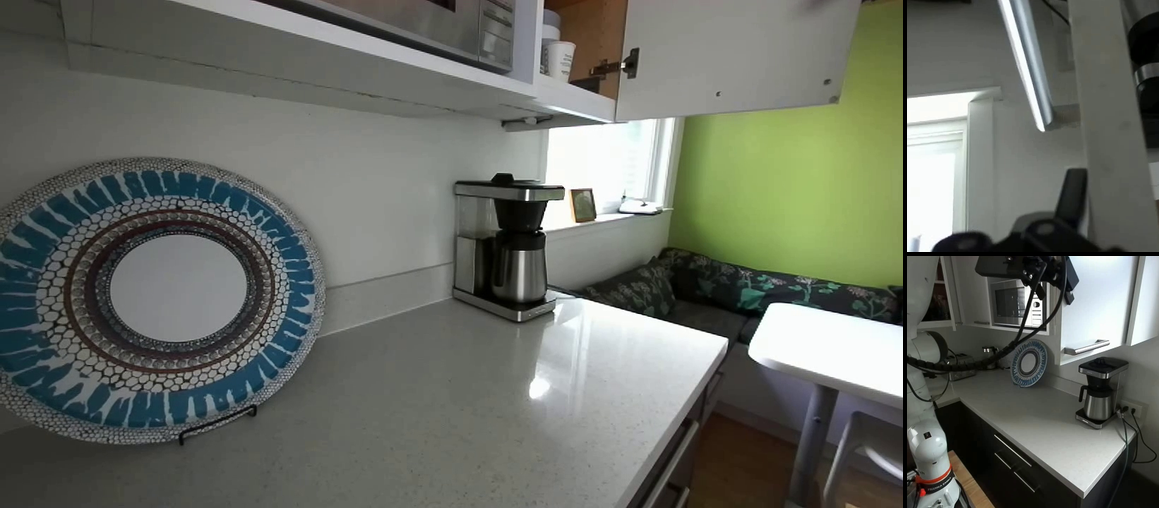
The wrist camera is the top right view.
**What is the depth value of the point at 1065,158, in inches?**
37.9 inches

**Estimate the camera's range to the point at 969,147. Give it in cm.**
99.3 centimeters

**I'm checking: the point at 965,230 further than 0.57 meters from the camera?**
yes

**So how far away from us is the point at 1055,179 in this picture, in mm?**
941 millimeters

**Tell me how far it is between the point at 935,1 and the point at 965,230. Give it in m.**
0.618 meters

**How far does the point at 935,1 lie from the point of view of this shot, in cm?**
121.2 centimeters

